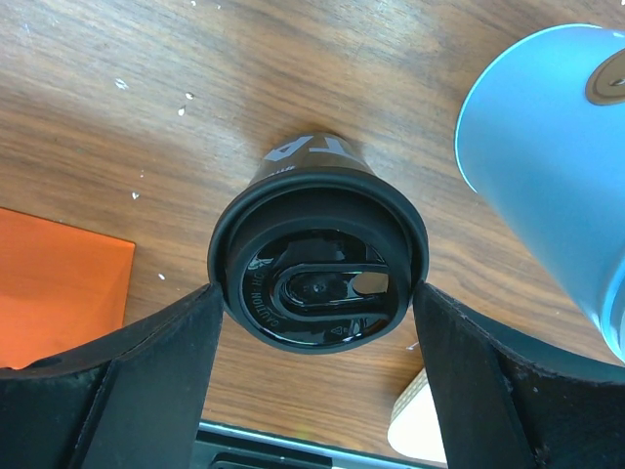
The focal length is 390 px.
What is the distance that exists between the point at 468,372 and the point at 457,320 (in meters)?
0.013

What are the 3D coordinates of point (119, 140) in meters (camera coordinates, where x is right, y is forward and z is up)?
(-0.115, 0.218, 0.057)

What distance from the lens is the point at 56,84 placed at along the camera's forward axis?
20.0 centimetres

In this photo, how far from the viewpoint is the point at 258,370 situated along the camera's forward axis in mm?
337

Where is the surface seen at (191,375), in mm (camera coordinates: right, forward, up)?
(-37, 111, -39)

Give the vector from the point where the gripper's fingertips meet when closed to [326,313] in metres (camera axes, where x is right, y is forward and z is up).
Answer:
(0.004, 0.005, -0.011)

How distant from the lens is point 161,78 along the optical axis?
0.202 m

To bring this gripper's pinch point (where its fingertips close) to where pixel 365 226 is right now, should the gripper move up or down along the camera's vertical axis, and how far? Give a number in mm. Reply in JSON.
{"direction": "up", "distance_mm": 23}

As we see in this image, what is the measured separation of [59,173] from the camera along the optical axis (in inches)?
8.95

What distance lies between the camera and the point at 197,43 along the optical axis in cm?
19.3

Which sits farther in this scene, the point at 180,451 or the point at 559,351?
the point at 180,451

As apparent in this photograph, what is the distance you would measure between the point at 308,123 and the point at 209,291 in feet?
0.414

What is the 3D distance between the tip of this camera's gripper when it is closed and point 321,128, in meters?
0.109

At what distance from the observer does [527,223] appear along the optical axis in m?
0.164

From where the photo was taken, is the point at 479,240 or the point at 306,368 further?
the point at 306,368

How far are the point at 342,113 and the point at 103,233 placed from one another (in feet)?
0.568

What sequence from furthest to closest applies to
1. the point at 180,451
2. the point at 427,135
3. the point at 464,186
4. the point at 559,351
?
the point at 464,186 → the point at 427,135 → the point at 180,451 → the point at 559,351

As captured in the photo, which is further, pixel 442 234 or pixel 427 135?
pixel 442 234

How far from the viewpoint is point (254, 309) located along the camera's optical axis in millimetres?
154

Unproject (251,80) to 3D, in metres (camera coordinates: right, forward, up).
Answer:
(-0.037, 0.205, 0.085)

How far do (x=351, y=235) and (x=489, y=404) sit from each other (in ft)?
0.239

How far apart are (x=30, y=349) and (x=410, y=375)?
0.951ft

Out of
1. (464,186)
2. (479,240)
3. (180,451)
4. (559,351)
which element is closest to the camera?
(559,351)

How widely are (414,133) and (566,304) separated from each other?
0.674ft

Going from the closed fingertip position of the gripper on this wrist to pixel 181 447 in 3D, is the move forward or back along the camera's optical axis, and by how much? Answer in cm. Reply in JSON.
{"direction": "back", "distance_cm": 4.6}

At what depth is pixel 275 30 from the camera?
19.2cm

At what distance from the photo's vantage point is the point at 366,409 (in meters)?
0.379
